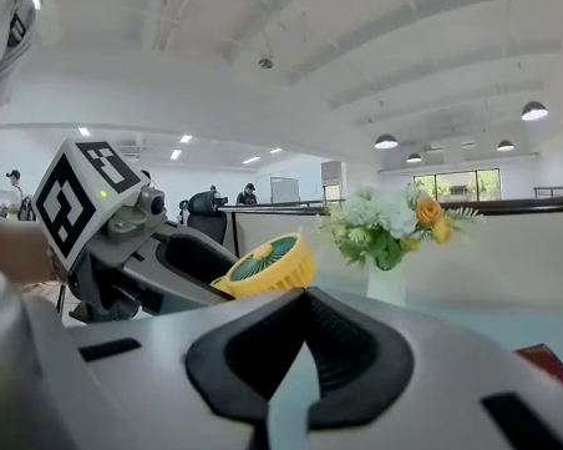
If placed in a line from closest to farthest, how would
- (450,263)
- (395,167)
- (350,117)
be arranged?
(450,263), (350,117), (395,167)

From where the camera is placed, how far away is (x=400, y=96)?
128.58 inches

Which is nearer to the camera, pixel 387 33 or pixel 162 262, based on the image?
pixel 162 262

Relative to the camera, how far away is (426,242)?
0.440 metres

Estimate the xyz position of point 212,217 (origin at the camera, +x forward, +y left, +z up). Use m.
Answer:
(1.263, 0.469, 0.044)

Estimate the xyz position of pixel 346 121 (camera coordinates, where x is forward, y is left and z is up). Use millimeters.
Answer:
(4594, -1811, 2905)

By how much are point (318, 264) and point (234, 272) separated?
2.180 ft

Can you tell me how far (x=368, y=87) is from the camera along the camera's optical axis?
10.822 feet

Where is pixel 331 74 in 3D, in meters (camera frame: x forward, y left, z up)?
(3.021, -0.967, 3.068)

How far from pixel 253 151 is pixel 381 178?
4.292 metres

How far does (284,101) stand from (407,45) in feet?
8.622

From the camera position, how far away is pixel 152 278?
0.120 m

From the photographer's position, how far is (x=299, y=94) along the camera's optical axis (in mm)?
3600

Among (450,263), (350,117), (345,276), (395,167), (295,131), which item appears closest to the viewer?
(450,263)

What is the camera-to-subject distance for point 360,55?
2395 mm

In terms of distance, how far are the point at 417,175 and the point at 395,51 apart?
13.412 ft

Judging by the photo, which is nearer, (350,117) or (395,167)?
(350,117)

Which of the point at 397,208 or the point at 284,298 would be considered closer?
the point at 284,298

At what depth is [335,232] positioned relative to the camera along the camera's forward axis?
287mm

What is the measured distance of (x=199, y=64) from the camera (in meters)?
2.339

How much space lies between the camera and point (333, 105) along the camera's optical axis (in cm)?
409.4

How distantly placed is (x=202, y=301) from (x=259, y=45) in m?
3.513

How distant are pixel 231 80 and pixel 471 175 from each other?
679.7 cm
